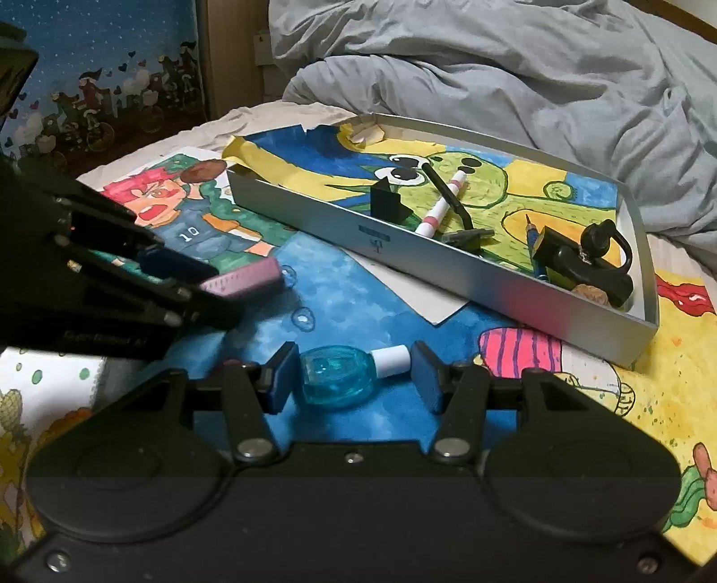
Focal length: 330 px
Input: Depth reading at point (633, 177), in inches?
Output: Estimated at 9.5 inches.
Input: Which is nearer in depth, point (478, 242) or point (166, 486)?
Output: Point (166, 486) is in front.
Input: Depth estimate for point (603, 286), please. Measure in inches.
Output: About 7.1 inches.
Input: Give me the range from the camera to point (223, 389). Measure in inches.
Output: The depth is 3.0 inches.
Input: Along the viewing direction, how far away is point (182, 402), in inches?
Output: 2.7 inches, roughly.
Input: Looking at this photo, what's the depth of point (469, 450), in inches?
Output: Maybe 2.1 inches.
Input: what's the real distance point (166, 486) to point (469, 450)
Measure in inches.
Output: It's about 2.2 inches.
